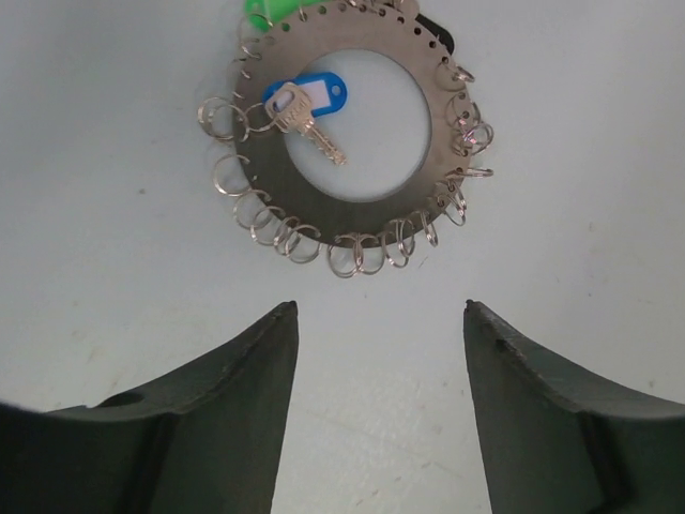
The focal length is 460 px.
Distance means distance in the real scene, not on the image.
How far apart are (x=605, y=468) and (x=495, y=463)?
0.058 meters

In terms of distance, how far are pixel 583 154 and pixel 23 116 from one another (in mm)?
322

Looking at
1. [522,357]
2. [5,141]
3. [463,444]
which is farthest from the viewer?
[463,444]

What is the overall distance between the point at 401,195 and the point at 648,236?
17.5 cm

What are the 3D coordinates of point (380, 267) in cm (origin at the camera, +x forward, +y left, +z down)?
(27.3, -2.3, 0.6)

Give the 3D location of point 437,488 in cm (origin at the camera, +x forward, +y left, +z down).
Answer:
(28.5, -6.0, 14.6)

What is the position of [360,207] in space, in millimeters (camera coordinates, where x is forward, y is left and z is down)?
(270, -11, -29)

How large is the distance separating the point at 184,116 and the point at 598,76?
0.843 ft

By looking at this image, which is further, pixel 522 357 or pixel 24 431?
pixel 522 357

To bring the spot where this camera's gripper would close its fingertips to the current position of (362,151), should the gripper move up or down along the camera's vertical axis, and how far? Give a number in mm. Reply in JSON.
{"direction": "up", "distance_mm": 81}

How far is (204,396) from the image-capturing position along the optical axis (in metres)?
0.079

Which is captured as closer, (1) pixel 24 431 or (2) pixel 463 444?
(1) pixel 24 431

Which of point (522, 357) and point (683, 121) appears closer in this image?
point (522, 357)

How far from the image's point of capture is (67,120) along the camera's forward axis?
0.253m

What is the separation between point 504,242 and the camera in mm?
283

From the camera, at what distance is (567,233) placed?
0.943ft

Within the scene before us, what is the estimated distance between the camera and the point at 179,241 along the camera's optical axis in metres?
0.262

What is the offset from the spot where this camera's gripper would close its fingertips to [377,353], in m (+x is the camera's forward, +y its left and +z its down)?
(0.128, -0.009, 0.039)

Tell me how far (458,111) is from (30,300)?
259mm

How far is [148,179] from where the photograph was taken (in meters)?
0.259

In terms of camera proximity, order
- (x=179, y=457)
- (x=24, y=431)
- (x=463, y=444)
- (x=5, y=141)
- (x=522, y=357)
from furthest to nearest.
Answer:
(x=463, y=444) → (x=5, y=141) → (x=522, y=357) → (x=179, y=457) → (x=24, y=431)

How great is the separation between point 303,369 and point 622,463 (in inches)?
9.23

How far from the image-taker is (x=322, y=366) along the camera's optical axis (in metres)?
0.274

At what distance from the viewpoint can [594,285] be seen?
0.291 meters

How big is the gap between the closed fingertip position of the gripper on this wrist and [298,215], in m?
0.131

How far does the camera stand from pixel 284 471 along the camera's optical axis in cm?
27.4

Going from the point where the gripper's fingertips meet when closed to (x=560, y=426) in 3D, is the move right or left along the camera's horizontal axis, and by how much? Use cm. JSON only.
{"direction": "right", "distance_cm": 2.0}
